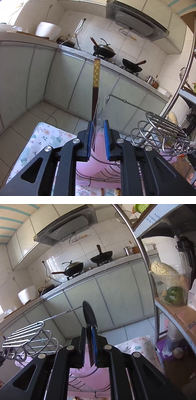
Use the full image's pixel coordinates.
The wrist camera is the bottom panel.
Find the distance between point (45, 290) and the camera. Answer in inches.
46.1 in
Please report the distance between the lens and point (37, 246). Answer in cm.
100.3 cm
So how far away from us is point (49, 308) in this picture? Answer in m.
1.103 m
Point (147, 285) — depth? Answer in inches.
35.1 in
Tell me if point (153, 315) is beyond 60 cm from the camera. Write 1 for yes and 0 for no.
1
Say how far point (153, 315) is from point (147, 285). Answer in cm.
39.7 cm
